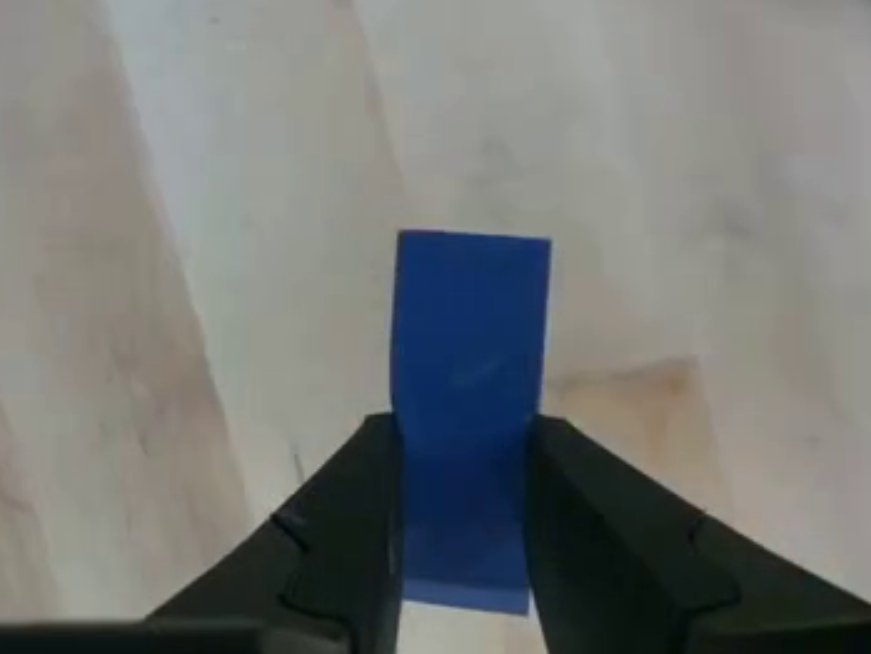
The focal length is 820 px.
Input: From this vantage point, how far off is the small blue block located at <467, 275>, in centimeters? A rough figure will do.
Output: The small blue block located at <467, 275> sits about 10cm away.
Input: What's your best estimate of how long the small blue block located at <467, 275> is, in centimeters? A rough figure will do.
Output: close to 5cm
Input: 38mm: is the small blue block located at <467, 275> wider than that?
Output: No
